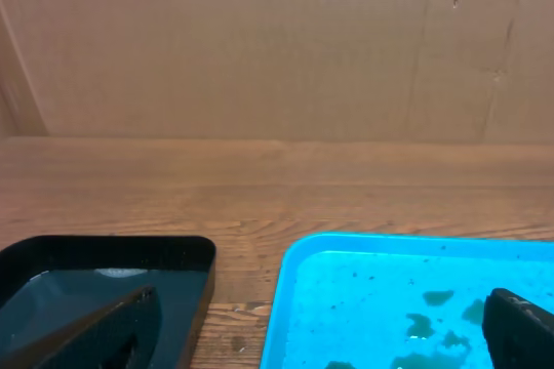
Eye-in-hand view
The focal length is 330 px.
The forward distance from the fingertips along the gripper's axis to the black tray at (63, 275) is seven inches.
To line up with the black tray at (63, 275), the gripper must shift left.
